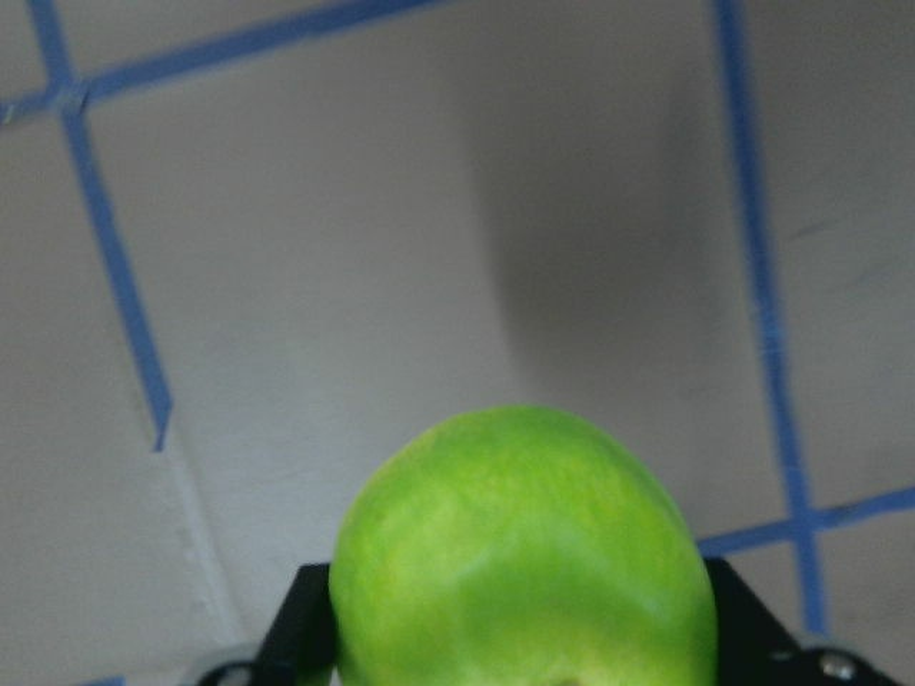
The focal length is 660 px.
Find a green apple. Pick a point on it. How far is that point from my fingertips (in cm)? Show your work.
Where the fingertips would meet: at (510, 584), depth ≈ 16.0 cm
Green apple: at (512, 553), depth ≈ 12.7 cm
Forward = object depth - fingertip depth = 12.7 - 16.0 = -3.3 cm
Right of the fingertips ≈ -0.2 cm
Down from the fingertips ≈ -1.8 cm
Distance = √(forward² + right² + down²) = √((-3.3)² + (-0.2)² + (-1.8)²) = 3.8 cm
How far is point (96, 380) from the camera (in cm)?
26.5
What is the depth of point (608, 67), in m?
0.243
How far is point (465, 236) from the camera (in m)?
0.255
